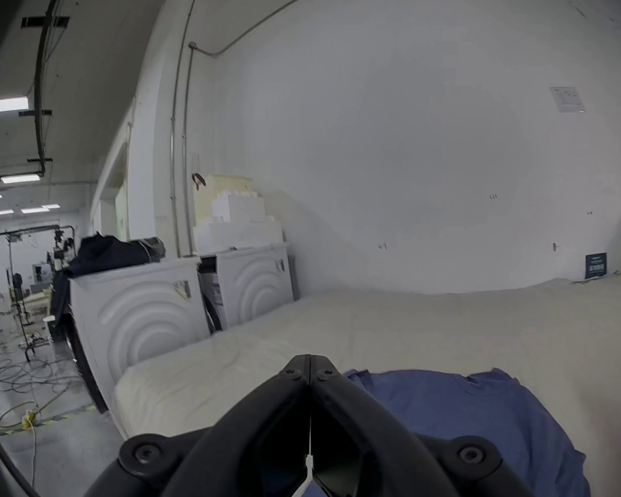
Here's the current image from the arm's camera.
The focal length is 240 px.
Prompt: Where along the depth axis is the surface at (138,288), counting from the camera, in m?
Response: 0.710 metres.

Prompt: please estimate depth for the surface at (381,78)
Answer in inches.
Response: The surface at (381,78) sits about 45.7 inches away.

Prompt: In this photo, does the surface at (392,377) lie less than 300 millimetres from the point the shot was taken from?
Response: no

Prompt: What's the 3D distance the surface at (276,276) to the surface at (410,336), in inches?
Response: I'd say 35.9 inches.

